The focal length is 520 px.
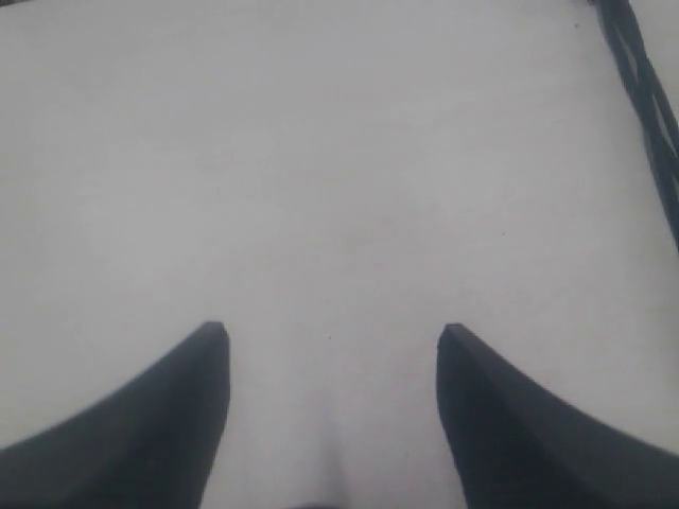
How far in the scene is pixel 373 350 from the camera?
0.288 meters

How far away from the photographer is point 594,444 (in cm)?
6.9

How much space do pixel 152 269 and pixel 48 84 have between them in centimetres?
19.0

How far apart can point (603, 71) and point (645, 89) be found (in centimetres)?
3.3

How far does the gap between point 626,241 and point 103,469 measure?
310 mm

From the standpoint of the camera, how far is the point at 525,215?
0.316 metres

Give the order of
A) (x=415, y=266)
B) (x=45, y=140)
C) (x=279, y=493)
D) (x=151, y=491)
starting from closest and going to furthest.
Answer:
(x=151, y=491), (x=279, y=493), (x=415, y=266), (x=45, y=140)

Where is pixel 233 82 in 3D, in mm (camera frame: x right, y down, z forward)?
(-76, -110, 386)

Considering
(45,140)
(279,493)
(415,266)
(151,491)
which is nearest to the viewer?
(151,491)

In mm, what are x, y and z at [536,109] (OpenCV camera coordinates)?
(132, -81, 350)

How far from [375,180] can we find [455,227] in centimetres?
6.0

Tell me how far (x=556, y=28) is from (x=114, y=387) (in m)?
0.376

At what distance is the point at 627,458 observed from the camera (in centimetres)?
6.5

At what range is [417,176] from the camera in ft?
1.101

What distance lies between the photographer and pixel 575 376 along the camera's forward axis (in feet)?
0.892

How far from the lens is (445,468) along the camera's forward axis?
0.850ft

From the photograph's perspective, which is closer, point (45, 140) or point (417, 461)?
point (417, 461)

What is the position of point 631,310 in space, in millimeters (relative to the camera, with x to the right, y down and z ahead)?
(159, 43, 284)

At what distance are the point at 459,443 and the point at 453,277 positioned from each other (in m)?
0.203

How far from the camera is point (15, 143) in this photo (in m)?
0.378

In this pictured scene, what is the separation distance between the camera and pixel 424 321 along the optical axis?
29.3 centimetres

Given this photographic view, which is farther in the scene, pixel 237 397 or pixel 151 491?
pixel 237 397
